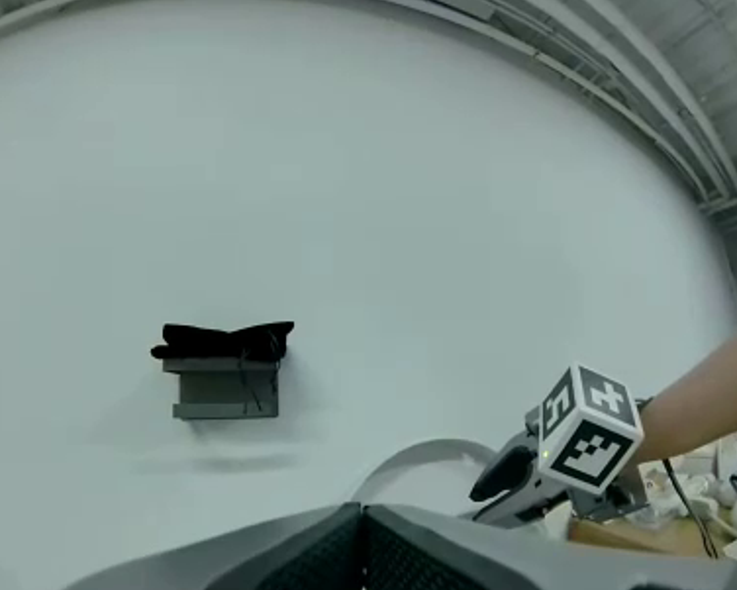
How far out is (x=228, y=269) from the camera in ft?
1.793

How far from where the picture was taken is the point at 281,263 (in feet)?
1.903

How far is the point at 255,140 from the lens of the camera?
0.677 meters

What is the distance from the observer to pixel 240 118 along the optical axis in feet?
2.268

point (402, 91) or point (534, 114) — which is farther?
point (534, 114)

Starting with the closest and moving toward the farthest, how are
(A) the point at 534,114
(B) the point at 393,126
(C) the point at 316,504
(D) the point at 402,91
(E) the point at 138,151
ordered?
(C) the point at 316,504
(E) the point at 138,151
(B) the point at 393,126
(D) the point at 402,91
(A) the point at 534,114

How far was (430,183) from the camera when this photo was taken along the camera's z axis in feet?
2.552

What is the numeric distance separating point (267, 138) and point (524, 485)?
0.830 m

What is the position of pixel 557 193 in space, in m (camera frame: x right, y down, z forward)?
(0.670, -0.391, 0.978)

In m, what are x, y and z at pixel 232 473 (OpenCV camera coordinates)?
(-0.237, 0.296, 0.416)

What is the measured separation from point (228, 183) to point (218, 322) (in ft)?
1.036

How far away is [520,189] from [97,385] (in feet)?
3.914

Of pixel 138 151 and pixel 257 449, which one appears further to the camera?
pixel 138 151

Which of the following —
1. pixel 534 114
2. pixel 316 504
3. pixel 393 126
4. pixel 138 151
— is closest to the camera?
pixel 316 504

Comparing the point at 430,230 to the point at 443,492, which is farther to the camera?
the point at 430,230

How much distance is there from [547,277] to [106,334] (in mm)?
1064

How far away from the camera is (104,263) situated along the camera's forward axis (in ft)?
1.577

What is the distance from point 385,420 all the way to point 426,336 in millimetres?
197

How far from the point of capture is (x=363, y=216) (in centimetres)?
67.6

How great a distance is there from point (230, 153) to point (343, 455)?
0.700 m

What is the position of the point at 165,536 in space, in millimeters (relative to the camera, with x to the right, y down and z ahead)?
(-357, 396, 338)

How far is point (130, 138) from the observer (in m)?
0.592

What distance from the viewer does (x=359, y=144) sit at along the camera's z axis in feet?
2.491
